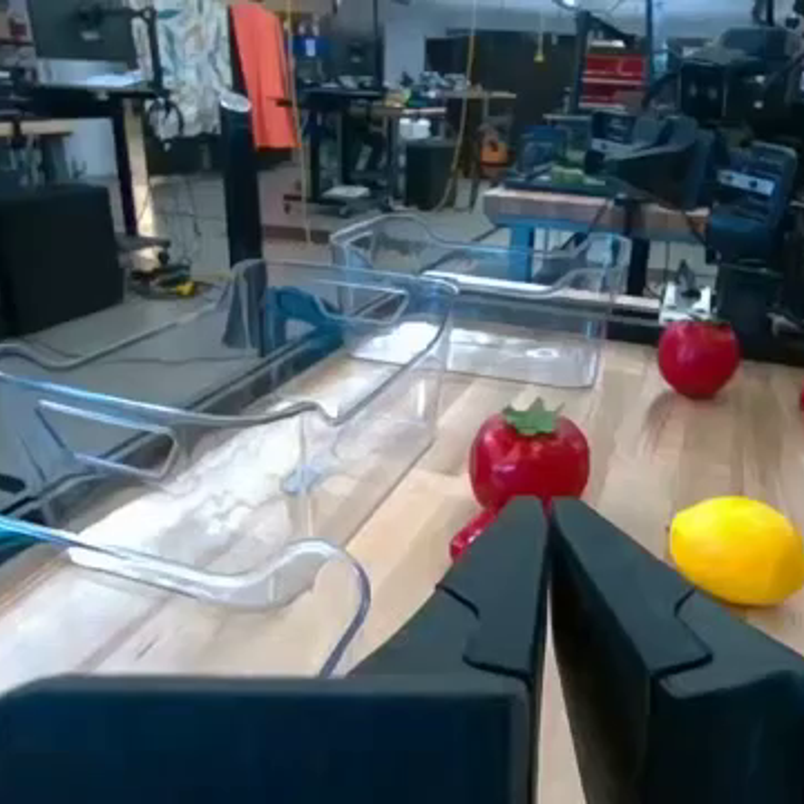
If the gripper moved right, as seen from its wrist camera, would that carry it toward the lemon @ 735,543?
yes
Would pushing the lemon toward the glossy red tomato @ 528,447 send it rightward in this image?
no
